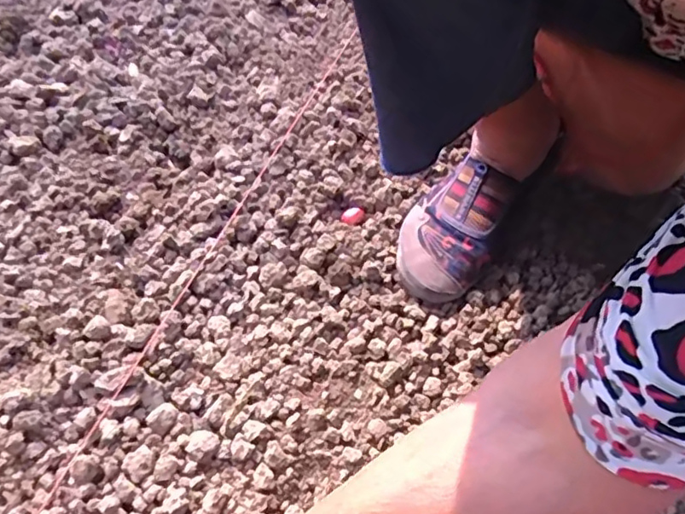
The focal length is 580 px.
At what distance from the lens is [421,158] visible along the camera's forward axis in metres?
0.41

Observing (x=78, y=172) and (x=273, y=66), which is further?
(x=273, y=66)

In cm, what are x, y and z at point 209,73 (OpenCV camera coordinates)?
(-15.8, -21.9, 69.2)

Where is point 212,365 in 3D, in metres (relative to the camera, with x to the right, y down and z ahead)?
(-0.107, 0.090, 0.481)

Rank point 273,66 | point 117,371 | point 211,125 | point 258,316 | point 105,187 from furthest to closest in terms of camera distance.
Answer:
point 273,66 > point 211,125 > point 105,187 > point 258,316 > point 117,371

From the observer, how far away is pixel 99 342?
0.47 meters

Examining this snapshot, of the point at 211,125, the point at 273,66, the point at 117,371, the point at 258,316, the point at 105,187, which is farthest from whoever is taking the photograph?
the point at 273,66

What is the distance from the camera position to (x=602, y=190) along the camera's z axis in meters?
0.61

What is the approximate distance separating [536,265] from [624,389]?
37.5 cm

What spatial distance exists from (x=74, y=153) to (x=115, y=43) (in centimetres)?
19.6

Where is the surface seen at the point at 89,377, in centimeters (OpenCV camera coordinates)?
(-19.6, 9.3, 45.0)

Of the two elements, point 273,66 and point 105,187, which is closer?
point 105,187

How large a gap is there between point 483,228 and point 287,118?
0.26m

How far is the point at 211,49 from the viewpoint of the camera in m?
0.71

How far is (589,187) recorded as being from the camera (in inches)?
23.97

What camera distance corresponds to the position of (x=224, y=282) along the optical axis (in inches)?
20.69

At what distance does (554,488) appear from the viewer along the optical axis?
214mm

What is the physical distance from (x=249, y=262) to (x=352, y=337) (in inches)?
4.81

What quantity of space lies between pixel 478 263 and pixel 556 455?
320 mm

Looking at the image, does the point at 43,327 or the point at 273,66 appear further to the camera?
the point at 273,66

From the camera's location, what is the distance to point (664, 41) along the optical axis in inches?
15.65

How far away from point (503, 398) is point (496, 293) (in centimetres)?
30.1

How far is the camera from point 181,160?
24.41 inches
